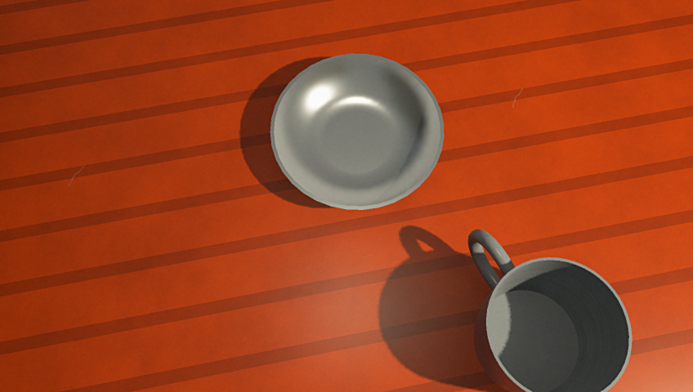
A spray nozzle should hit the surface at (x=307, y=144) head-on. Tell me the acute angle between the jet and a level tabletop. Approximately 67°.
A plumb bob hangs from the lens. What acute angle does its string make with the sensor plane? Approximately 70°.
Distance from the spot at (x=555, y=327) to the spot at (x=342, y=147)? Approximately 22.2 centimeters.
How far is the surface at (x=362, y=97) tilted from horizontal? Approximately 23°.
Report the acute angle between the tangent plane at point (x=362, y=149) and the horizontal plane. Approximately 0°.
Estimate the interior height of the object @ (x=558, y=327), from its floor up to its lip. Approximately 7.2 centimeters.
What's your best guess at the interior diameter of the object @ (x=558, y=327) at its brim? Approximately 8.9 centimeters.
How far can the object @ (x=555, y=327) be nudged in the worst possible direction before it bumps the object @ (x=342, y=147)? Approximately 5.5 centimeters.
